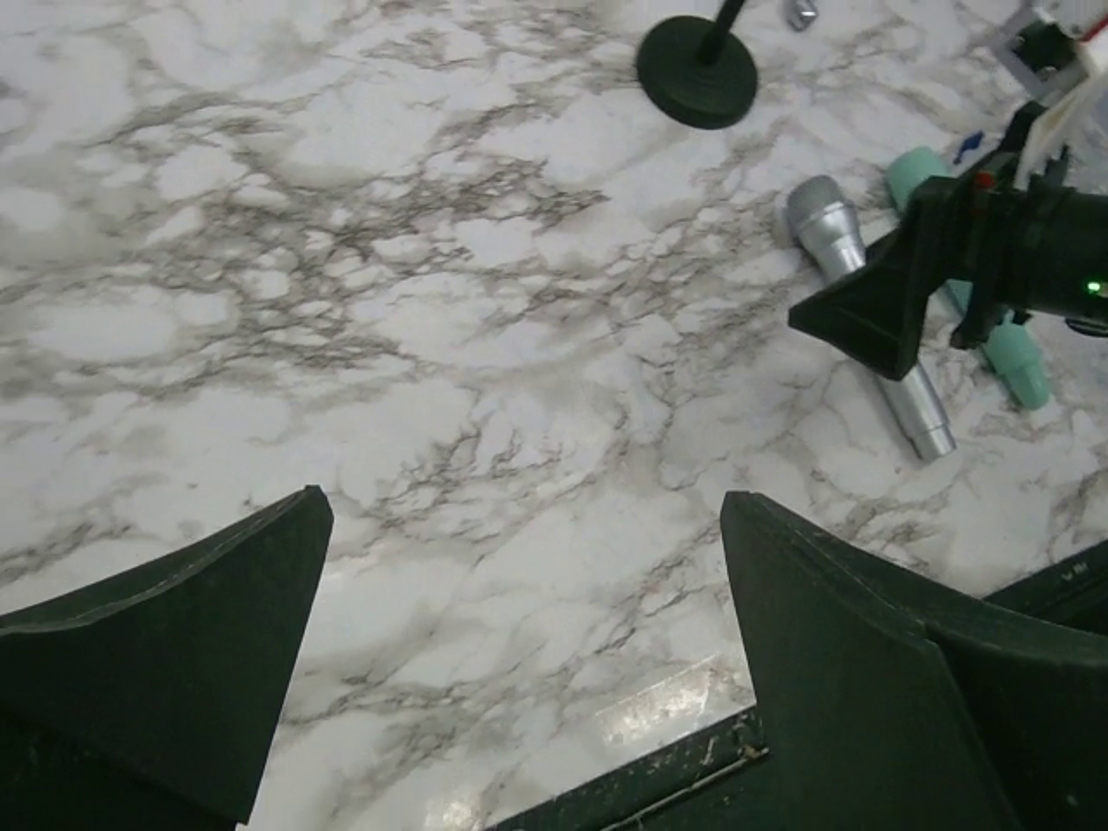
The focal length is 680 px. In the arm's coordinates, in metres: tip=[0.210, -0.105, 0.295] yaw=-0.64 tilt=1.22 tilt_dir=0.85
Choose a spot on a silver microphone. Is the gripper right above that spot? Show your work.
Silver microphone: pixel (821, 215)
Spot straight below the gripper: (445, 606)
Error right in the picture ≈ 0.260 m
Error up in the picture ≈ 0.282 m
Picture right, in the arm's axes = (cos(yaw), sin(yaw)) = (cos(-0.64), sin(-0.64)) = (0.802, -0.597)
Picture up, in the arm's axes = (-sin(yaw), cos(yaw)) = (0.597, 0.802)
Move = error right × picture right + error up × picture up = 0.260 × (0.802, -0.597) + 0.282 × (0.597, 0.802) = (0.377, 0.071) m
New position = tip + move = (0.210, -0.105) + (0.377, 0.071) = (0.587, -0.034) m
Distance to move = √(0.377² + 0.071²) = 0.384 m
Lined up (within 0.02 m)? 0.384 ≥ 0.02, so no
